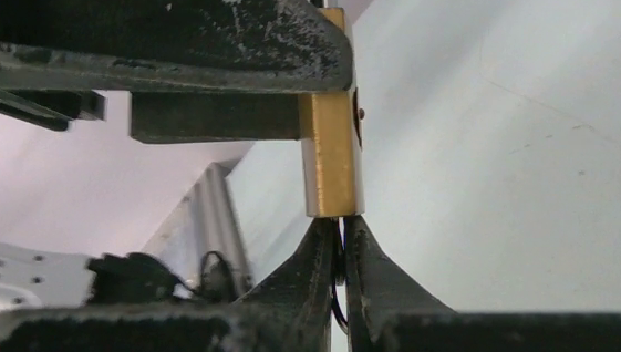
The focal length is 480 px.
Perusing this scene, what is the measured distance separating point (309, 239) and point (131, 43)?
6.0 cm

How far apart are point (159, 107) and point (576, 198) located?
246 millimetres

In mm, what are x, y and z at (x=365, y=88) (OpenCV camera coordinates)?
(61, -97, 519)

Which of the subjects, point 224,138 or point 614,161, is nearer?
point 224,138

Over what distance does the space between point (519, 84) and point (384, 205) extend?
0.15m

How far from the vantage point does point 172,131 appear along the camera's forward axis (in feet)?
0.58

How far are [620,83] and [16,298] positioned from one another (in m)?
0.46

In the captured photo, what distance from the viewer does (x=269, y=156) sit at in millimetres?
614

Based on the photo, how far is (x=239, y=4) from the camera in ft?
0.35

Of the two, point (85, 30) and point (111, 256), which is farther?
point (111, 256)

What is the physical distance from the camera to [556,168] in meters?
0.30

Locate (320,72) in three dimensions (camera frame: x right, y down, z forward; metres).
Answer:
(0.002, -0.023, 0.106)

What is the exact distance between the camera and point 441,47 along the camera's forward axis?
0.45 m

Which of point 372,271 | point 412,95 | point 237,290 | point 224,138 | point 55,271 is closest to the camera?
point 372,271

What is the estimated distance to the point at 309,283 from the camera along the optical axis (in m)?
0.09

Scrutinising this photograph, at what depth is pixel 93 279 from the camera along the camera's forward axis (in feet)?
1.34

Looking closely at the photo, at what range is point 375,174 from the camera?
437mm

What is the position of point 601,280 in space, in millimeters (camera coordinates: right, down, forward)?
(160, 58, 251)

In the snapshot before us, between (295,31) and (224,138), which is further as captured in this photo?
(224,138)

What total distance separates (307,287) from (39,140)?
2.202 feet

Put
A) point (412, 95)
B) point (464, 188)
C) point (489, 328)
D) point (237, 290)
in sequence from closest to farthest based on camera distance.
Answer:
point (489, 328), point (464, 188), point (412, 95), point (237, 290)

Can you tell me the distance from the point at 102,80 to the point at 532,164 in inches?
11.49

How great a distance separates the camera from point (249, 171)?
2.080ft
